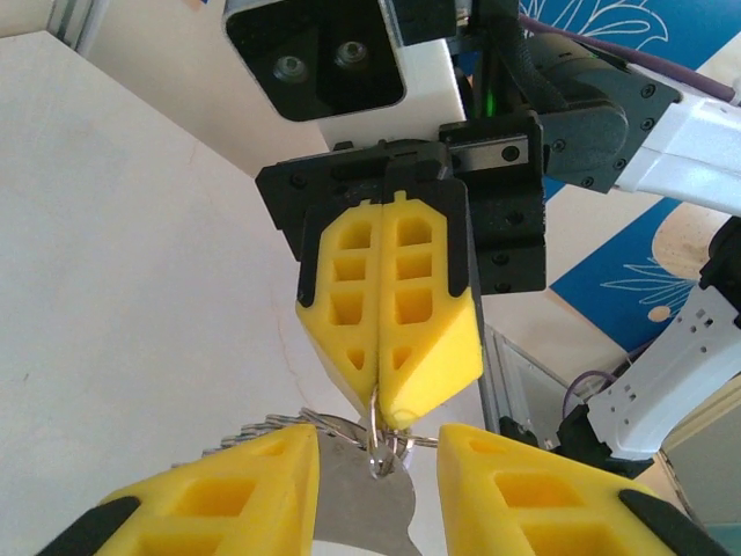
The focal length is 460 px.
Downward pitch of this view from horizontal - 28°
